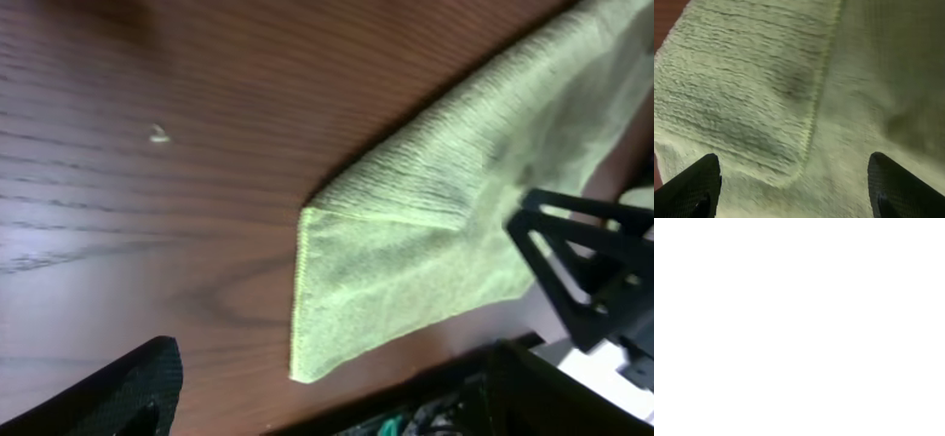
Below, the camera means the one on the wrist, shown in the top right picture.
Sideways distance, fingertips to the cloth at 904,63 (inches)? 1.8 in right
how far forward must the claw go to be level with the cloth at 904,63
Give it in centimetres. roughly 2.0 cm
